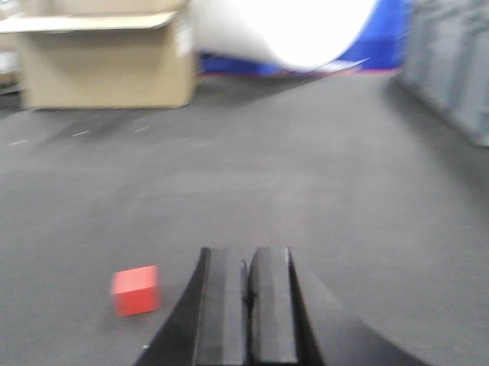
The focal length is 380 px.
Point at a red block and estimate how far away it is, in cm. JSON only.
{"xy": [134, 286], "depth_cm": 40.9}
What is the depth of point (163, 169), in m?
0.726
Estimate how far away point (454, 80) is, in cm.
84.1
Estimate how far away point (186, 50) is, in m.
1.067
